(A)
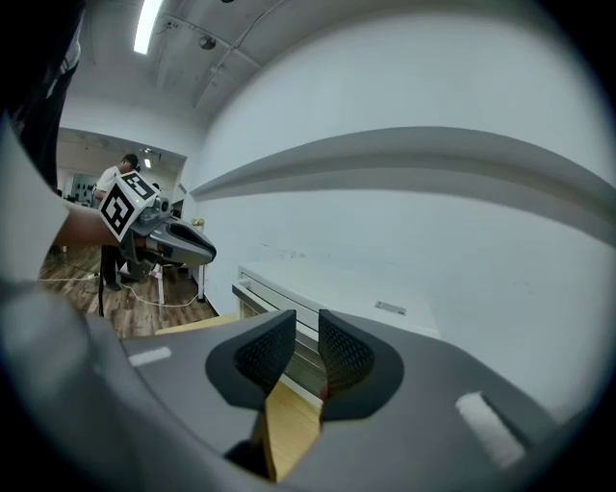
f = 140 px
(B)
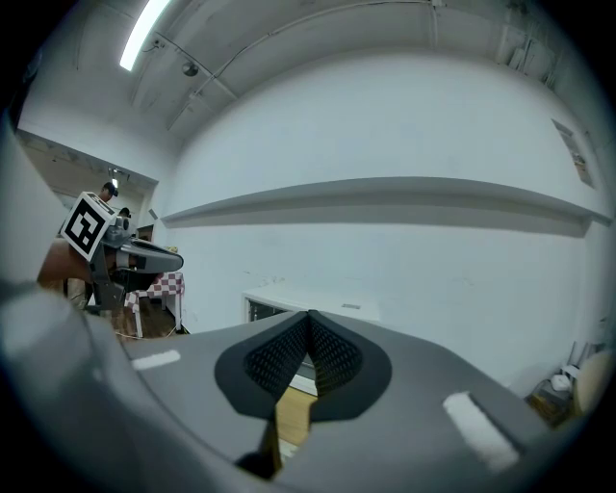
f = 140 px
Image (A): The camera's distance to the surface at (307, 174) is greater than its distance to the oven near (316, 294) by 493mm.
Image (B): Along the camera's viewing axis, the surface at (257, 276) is 929mm out.
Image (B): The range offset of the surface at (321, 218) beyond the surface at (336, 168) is 173mm.
